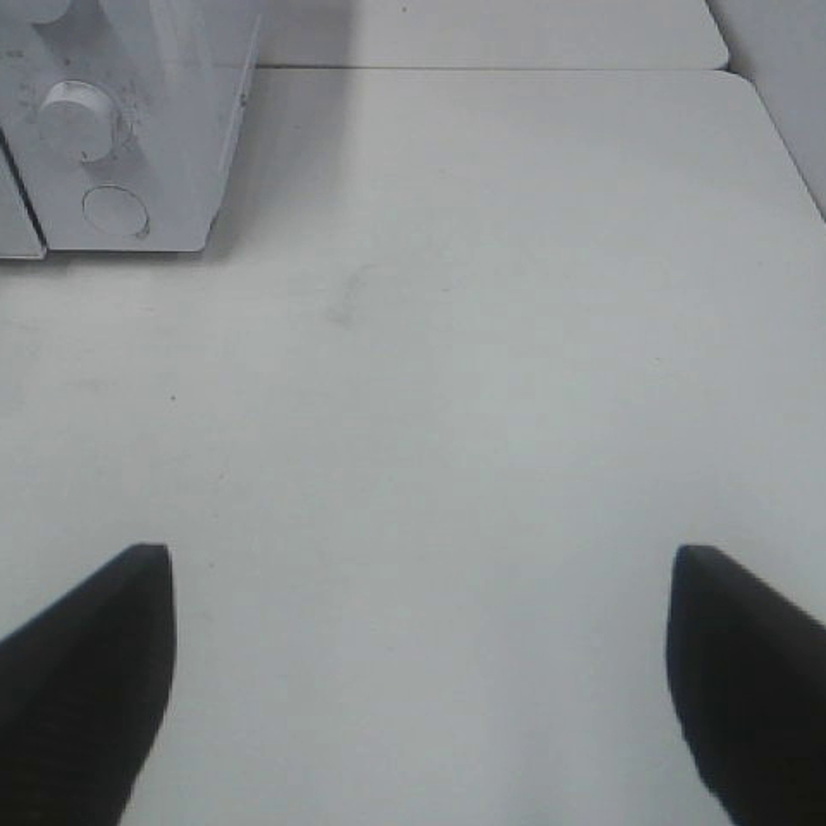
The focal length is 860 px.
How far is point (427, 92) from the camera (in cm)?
66.9
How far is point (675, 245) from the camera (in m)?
0.551
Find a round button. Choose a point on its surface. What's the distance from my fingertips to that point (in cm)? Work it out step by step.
Where the fingertips would meet: pixel (426, 602), depth ≈ 12.0 cm
Round button: pixel (78, 112), depth ≈ 42.7 cm
Ahead = object depth - fingertip depth = 42.7 - 12.0 = 30.7 cm
Right of the fingertips ≈ -17.1 cm
Down from the fingertips ≈ -16.3 cm
Total distance = sqrt(ahead^2 + right^2 + down^2) = sqrt(30.7^2 + (-17.1)^2 + (-16.3)^2) = 38.7 cm
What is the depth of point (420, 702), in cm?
34.9
